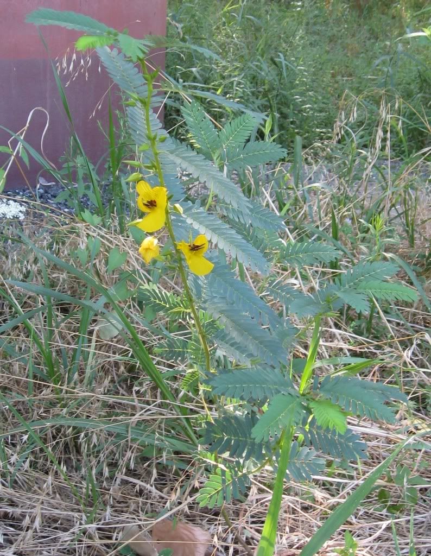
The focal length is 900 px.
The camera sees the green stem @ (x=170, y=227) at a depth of twenty-five inches.
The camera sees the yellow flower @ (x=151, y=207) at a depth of twenty-four inches.
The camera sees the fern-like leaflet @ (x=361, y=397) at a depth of twenty-three inches.
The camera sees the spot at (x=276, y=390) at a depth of twenty-four inches.
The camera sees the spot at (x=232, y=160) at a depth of twenty-eight inches.
